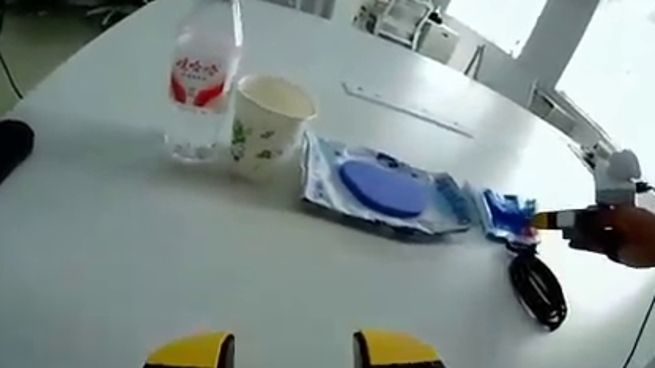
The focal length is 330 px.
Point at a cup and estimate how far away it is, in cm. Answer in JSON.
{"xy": [273, 114], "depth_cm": 25.3}
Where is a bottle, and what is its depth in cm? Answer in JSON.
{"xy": [210, 41], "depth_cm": 22.4}
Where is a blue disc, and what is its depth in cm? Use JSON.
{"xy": [388, 191], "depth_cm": 34.2}
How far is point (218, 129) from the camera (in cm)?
28.3
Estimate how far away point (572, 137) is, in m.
1.903
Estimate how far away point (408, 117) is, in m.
0.557
